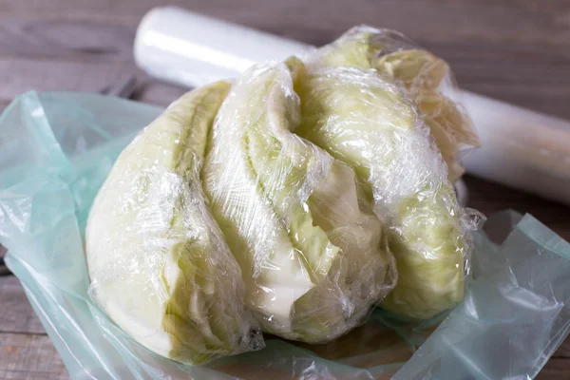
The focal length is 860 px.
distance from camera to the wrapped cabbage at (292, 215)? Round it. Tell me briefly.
46 centimetres or so.

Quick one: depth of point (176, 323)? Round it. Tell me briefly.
45 centimetres or so.

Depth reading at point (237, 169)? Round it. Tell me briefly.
Roughly 48 centimetres.

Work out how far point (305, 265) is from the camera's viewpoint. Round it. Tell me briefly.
Approximately 46 centimetres.

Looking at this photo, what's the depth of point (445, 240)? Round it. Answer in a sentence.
It's 48 centimetres away.

